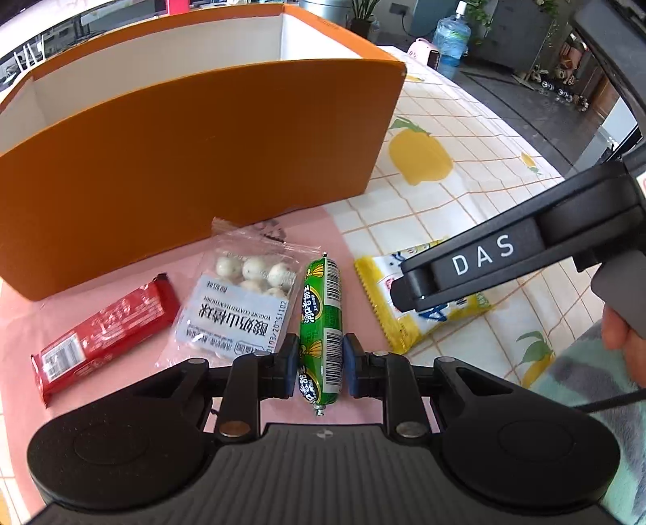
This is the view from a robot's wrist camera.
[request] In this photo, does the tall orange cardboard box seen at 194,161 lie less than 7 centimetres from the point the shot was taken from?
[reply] nope
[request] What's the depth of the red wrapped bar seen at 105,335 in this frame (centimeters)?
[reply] 13.6 centimetres
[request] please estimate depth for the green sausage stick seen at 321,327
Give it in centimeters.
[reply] 14.5 centimetres
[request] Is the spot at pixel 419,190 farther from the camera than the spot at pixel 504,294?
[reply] yep
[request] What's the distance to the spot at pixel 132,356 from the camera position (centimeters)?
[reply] 14.6 centimetres
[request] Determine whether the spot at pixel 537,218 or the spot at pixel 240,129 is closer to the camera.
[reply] the spot at pixel 537,218
